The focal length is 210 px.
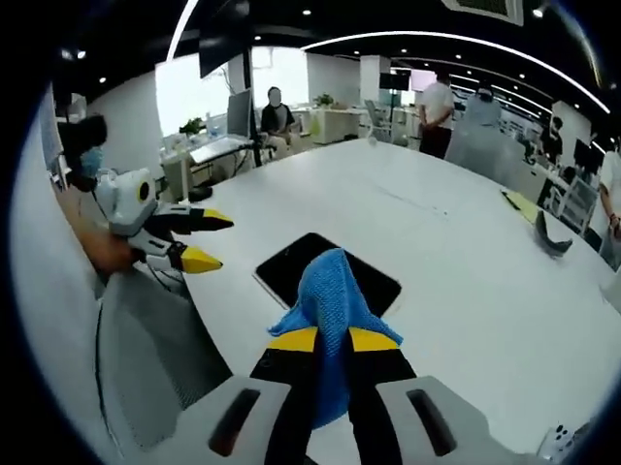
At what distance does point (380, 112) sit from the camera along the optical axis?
3687 mm

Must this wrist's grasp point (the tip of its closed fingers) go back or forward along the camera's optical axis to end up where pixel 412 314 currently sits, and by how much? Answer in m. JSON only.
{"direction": "forward", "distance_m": 0.161}

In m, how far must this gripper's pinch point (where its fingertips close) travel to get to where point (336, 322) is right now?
0.025

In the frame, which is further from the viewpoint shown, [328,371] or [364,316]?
[364,316]

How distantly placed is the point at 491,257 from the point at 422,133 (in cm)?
229.8

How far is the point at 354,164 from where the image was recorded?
811 mm

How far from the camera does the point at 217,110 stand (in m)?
3.378

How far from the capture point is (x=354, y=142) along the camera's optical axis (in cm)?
112.9

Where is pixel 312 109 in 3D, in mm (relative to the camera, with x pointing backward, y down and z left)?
(-3617, -2615, 186)

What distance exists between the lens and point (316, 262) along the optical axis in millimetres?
127

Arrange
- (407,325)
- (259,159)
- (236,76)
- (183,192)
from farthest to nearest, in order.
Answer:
(236,76) → (183,192) → (259,159) → (407,325)

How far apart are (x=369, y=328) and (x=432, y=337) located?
0.223 metres

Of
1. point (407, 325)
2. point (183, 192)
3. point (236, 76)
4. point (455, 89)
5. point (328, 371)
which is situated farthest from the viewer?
point (455, 89)

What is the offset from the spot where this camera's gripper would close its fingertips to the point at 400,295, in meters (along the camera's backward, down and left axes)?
(-0.191, 0.044, -0.121)

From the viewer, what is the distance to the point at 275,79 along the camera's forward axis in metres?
3.789

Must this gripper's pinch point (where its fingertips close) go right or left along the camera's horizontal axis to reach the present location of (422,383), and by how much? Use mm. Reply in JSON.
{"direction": "right", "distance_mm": 25}

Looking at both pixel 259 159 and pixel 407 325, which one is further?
pixel 259 159

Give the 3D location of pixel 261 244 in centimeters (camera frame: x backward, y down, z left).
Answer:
(-43.3, 1.6, 13.2)

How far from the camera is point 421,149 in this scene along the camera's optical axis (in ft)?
7.092

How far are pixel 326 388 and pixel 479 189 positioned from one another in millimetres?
923

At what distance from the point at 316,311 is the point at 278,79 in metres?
5.503

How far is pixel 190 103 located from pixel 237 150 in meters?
3.946

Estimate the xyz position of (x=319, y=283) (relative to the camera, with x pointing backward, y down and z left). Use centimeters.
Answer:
(-11.5, 2.7, 0.1)

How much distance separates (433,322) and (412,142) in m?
5.024

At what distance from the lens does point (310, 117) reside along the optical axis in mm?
3772

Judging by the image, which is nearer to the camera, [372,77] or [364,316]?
[364,316]

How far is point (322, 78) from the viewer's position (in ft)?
14.672
